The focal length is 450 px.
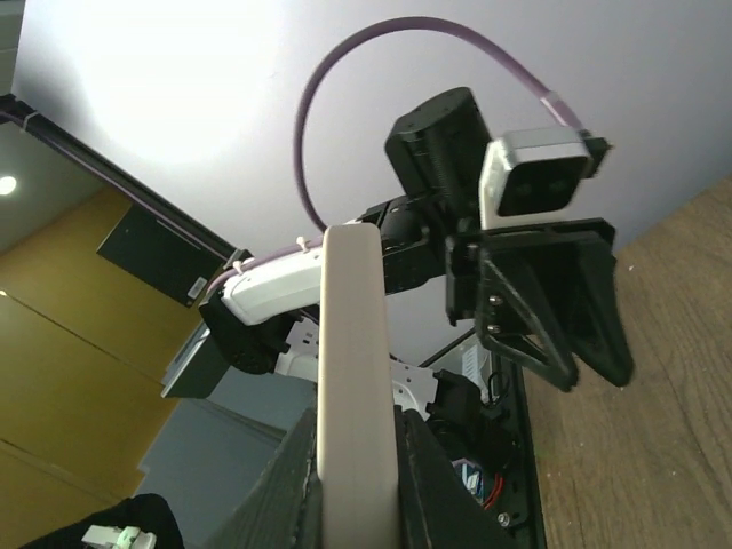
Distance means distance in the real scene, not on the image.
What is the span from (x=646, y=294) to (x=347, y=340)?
609mm

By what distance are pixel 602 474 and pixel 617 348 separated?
34.5cm

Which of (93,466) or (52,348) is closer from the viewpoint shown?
(93,466)

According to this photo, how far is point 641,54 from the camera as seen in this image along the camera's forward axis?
1.881ft

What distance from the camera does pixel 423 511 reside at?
0.060 metres

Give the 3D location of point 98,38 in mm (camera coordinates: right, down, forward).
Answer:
(-401, -358, 669)

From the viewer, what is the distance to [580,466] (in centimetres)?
50.1

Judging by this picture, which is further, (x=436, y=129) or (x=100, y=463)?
(x=100, y=463)

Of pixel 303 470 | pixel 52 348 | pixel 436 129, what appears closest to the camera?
pixel 303 470

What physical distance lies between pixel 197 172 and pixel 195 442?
305.7 centimetres

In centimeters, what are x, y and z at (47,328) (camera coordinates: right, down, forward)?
(-225.4, 38.7, 314.5)

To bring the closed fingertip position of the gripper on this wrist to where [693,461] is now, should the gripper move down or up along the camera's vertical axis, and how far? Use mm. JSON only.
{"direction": "down", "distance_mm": 138}

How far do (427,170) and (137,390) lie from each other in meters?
3.526

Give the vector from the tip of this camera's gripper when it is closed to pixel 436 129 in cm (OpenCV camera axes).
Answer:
(4.7, -13.1, 20.1)

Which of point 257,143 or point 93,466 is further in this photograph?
point 93,466

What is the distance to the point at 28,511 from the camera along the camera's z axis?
8.740 ft

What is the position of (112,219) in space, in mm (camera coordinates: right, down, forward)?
(-2108, -465, 3717)

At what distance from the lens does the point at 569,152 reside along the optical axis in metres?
0.217

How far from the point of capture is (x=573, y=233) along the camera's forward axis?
26.0 cm

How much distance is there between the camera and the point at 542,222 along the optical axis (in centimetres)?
26.6

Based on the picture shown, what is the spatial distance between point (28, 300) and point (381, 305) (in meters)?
3.902

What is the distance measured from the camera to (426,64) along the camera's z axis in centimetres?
62.2

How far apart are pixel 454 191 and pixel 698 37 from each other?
1.592 feet

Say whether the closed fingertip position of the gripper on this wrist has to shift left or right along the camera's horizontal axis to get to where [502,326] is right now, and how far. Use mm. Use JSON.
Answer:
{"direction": "right", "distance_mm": 81}

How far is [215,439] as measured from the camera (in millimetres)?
3383

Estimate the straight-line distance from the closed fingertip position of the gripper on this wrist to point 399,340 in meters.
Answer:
0.855

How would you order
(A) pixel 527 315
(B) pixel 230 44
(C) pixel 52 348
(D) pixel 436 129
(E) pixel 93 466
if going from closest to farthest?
(A) pixel 527 315
(D) pixel 436 129
(B) pixel 230 44
(E) pixel 93 466
(C) pixel 52 348
